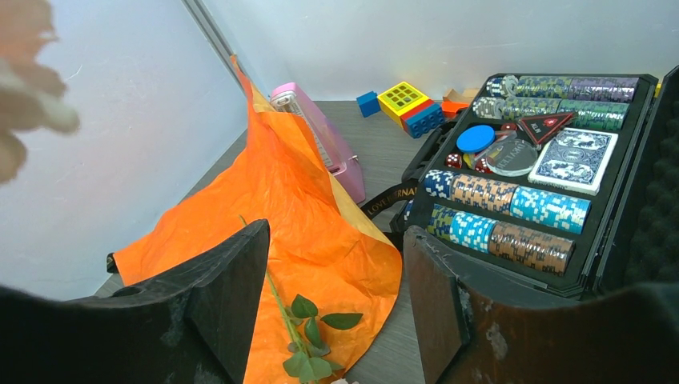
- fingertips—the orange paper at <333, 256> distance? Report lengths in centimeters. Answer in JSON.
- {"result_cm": 31.8}
